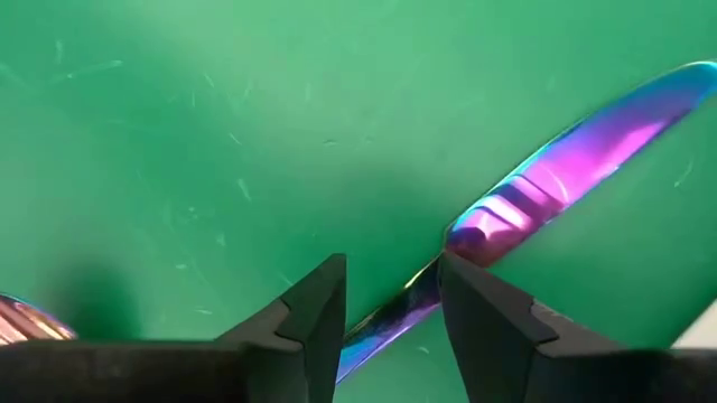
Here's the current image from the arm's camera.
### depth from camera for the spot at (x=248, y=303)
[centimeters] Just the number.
12.9

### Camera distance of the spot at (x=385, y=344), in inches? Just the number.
4.9

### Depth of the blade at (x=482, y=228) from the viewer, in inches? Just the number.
4.7

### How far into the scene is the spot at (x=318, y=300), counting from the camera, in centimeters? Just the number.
7.3

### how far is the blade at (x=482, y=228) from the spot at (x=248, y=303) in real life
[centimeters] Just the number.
8.5

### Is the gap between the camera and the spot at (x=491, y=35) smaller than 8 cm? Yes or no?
No.

